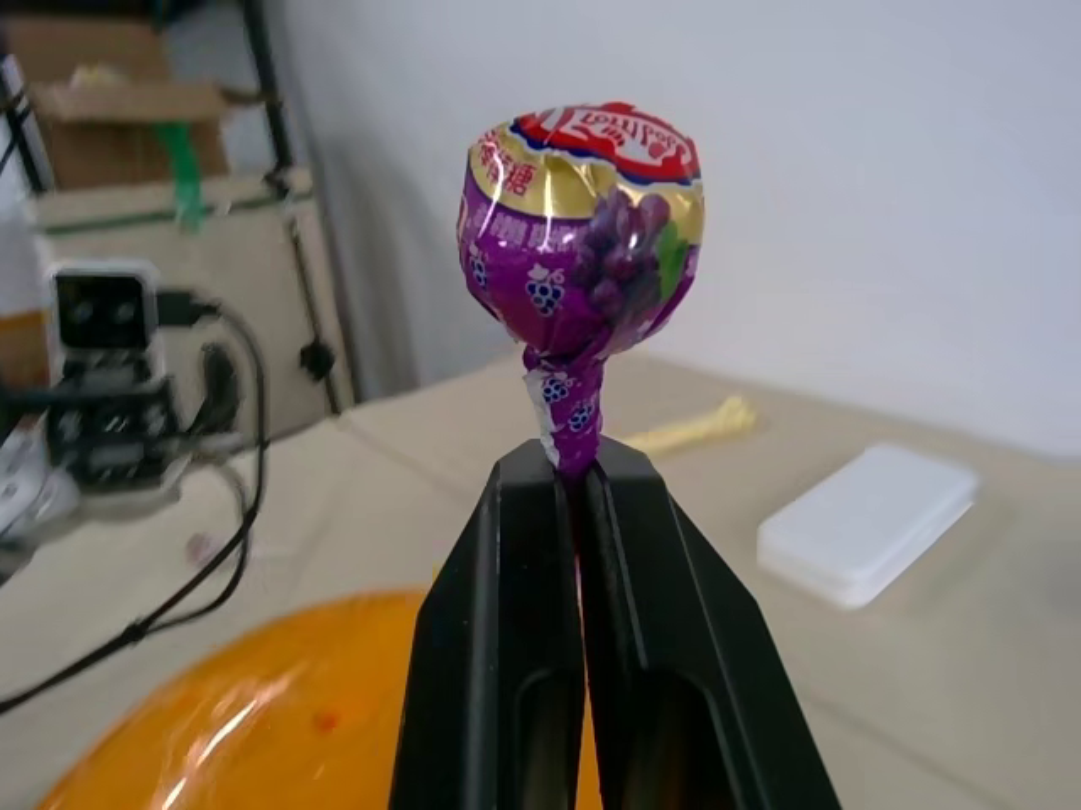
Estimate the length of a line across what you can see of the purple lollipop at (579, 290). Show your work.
True size: about 2.5 cm
Endpoints: (476, 300), (693, 279)
Apparent size = sqrt((693 - 476)^2 + (300 - 279)^2) = 218 px
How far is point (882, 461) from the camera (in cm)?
48.9
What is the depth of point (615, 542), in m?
0.069
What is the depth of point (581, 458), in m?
0.081
